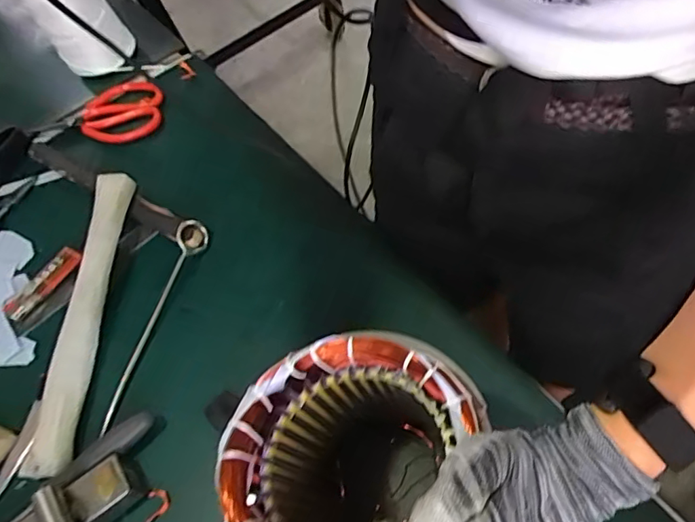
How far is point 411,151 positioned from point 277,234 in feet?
0.624

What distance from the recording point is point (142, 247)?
22.94 inches

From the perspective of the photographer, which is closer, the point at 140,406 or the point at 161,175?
the point at 140,406

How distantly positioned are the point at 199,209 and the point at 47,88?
550 mm

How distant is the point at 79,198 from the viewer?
0.628 m

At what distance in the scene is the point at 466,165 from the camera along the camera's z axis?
389mm

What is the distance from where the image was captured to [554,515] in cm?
23.3

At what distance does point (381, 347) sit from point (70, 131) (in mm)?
555

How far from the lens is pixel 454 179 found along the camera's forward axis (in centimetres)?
41.4

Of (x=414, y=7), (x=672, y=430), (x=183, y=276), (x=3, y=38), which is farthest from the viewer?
(x=3, y=38)

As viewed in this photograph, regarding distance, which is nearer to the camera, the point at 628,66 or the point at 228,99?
the point at 628,66

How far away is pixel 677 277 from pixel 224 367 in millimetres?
413

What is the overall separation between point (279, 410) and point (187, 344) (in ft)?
0.752

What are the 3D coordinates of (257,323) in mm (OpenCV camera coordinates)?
(-83, 62, 520)

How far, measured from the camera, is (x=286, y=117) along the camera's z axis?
174.9 cm

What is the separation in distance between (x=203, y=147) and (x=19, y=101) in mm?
437

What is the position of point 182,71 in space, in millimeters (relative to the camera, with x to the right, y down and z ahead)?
(-204, -242, 727)

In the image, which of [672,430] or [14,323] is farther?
[14,323]

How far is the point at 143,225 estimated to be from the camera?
23.45 inches

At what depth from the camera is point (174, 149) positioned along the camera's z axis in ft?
2.143

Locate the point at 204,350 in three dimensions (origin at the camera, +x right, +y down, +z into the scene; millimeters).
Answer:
(-129, 84, 508)

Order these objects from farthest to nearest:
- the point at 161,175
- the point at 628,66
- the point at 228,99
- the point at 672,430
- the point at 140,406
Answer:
the point at 228,99, the point at 161,175, the point at 140,406, the point at 628,66, the point at 672,430

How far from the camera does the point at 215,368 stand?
0.497 m
